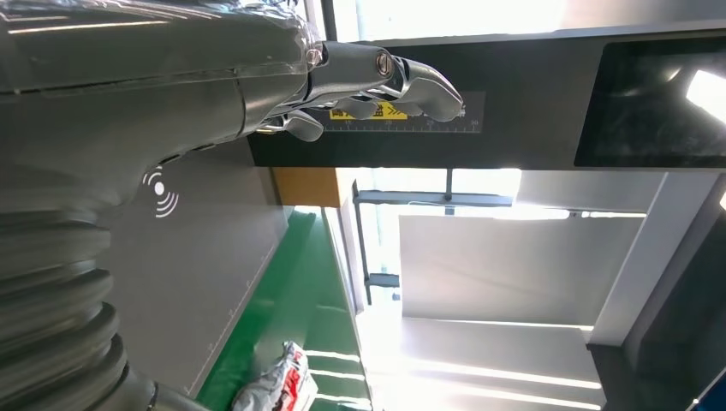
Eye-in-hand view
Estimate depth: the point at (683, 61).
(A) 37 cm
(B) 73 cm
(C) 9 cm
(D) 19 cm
(A) 37 cm
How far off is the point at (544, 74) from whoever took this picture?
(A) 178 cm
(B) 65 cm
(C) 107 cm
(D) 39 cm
(D) 39 cm
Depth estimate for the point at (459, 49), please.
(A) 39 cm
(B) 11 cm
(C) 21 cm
(A) 39 cm
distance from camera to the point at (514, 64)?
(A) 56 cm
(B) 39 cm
(B) 39 cm
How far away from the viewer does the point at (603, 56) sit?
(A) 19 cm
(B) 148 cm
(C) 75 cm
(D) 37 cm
(D) 37 cm
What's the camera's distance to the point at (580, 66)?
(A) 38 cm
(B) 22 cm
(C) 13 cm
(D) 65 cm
(A) 38 cm
